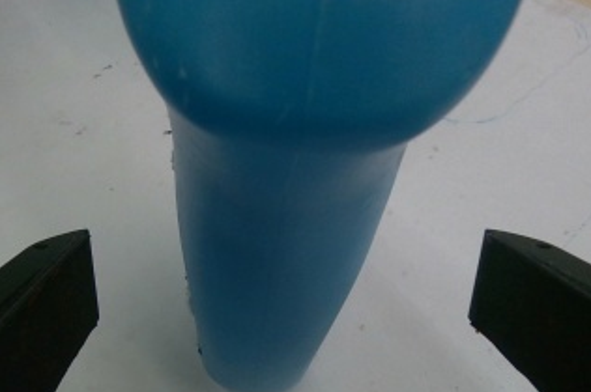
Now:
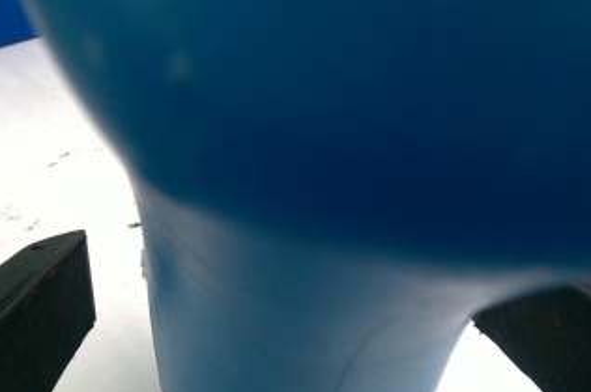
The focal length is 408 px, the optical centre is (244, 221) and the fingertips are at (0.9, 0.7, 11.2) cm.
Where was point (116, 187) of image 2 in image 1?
[153, 100]
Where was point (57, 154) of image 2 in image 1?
[101, 66]
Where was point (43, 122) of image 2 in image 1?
[91, 33]
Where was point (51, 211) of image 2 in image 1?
[97, 119]
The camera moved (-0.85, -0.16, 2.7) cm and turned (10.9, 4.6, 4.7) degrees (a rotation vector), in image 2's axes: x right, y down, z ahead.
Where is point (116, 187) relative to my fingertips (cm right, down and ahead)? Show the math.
Same point in image 1: (153, 100)
Lens distortion: small
With the camera's turn undone = (153, 100) rotated by (-10.9, -4.6, -4.7) degrees = (115, 188)
Shift in x = 115 − 116 = -1 px, too small to triangulate
Depth ≈ 22.9 cm
Right of the camera = (x − centre x) × depth ÷ focal length = (116 − 244) × 22.9 ÷ 408 = -7.2 cm
Down from the camera = (y − centre y) × depth ÷ focal length = (187 − 221) × 22.9 ÷ 408 = -1.9 cm
From the fingertips = (right, down, depth) − fingertips = (-7.2, -1.9, 22.9) − (0.9, 0.7, 11.2) = (-8.1, -2.6, 11.7) cm
Would the fingertips close on that exact spot? no
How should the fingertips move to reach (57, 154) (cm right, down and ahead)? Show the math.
Same point in image 1: (101, 66)
Lens distortion: small
With the camera's turn undone = (101, 66) rotated by (-10.9, -4.6, -4.7) degrees = (62, 159)
Shift in x = 62 − 57 = 5 px, too small to triangulate
Depth ≈ 25.0 cm
Right of the camera ≈ -11.6 cm
Down from the camera ≈ -4.2 cm
From the fingertips = (right, down, depth) − fingertips = (-11.6, -4.2, 25.0) − (0.9, 0.7, 11.2) = (-12.5, -4.9, 13.8) cm
Would the fingertips close on that exact spot? no
